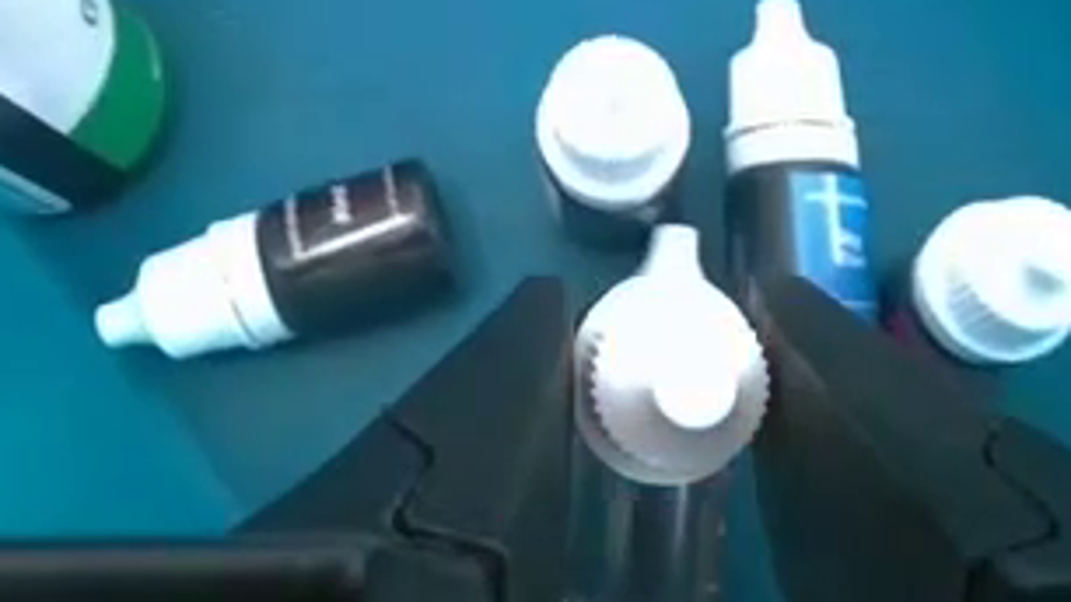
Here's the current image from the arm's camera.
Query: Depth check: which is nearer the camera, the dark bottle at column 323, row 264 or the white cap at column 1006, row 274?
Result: white cap
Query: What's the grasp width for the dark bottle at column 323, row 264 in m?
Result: 0.017
